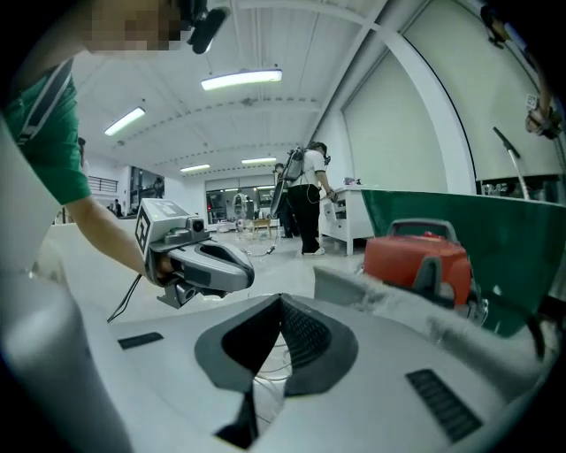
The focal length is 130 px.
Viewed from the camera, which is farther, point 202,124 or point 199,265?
point 202,124

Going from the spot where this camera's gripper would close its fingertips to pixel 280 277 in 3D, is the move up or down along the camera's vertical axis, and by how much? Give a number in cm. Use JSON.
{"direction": "down", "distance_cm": 34.5}

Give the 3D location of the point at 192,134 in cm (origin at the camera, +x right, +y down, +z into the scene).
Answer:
(-237.8, -251.8, 271.5)

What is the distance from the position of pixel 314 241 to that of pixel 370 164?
1.450 meters

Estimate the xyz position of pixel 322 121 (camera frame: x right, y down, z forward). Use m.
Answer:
(0.966, -2.560, 2.622)

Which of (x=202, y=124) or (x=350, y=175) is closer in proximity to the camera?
(x=350, y=175)

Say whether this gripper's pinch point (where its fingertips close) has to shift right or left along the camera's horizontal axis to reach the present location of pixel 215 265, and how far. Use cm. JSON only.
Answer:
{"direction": "left", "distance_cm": 6.7}

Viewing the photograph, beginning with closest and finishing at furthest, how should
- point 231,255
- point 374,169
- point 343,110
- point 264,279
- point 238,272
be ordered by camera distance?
point 238,272
point 231,255
point 264,279
point 374,169
point 343,110

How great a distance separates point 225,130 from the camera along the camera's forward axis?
2.917 metres

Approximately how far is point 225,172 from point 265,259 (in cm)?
419.6

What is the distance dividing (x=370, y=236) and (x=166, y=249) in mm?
1832

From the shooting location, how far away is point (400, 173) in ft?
3.897

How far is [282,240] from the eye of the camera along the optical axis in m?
2.740

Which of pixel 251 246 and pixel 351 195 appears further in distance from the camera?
pixel 251 246

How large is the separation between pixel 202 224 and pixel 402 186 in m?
1.867

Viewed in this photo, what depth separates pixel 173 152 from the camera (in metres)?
3.327

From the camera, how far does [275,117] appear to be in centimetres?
265.1

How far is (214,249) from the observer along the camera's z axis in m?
0.195

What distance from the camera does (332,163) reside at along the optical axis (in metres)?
2.526

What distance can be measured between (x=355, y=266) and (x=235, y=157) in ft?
16.168

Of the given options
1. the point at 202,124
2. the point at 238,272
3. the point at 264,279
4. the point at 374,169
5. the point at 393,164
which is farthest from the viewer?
the point at 202,124

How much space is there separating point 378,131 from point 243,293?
2414 mm

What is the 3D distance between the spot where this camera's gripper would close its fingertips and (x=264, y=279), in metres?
1.004

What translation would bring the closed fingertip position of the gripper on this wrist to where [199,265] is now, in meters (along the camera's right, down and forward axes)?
(-0.087, -0.011, 0.029)

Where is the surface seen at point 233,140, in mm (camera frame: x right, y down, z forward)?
(-1473, -2670, 3471)

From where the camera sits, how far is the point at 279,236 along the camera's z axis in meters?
3.169

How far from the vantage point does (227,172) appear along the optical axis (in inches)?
174.82
